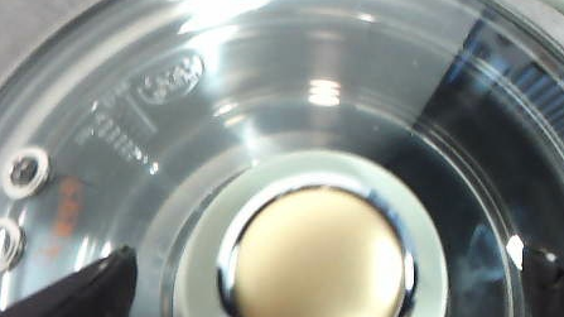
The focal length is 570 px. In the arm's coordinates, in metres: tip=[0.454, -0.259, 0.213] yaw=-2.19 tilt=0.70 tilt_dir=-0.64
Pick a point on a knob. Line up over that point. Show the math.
Knob: at (314, 278)
Where the gripper would land: (329, 262)
Offset right in the image ≈ -0.004 m
Offset up in the image ≈ -0.003 m
Image right, in the arm's axes = (cos(yaw), sin(yaw)) = (cos(-2.19), sin(-2.19)) = (-0.580, -0.814)
Image up, in the arm's axes = (-sin(yaw), cos(yaw)) = (0.814, -0.580)
Move = offset right × image right + offset up × image up = -0.004 × (-0.580, -0.814) + (-0.003) × (0.814, -0.580) = (0.000, 0.005) m
Target = tip + move = (0.454, -0.259) + (0.000, 0.005) = (0.454, -0.254) m
Distance to move = √(0.000² + 0.005²) = 0.005 m
Lined up before the move (within 0.02 m)? 0.005 < 0.02, so yes
